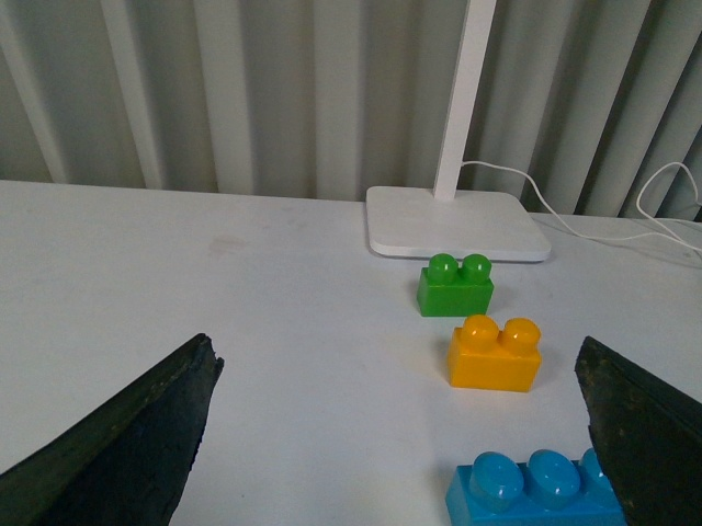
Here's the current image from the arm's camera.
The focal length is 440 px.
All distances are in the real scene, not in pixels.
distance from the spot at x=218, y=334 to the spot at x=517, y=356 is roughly 252 mm
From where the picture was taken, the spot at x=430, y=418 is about 325 mm away.
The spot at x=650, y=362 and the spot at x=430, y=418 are 216 mm apart.
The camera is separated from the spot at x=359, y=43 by 545 mm.
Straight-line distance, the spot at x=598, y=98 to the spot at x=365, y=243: 363 mm.
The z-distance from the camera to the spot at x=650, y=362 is 384 mm.
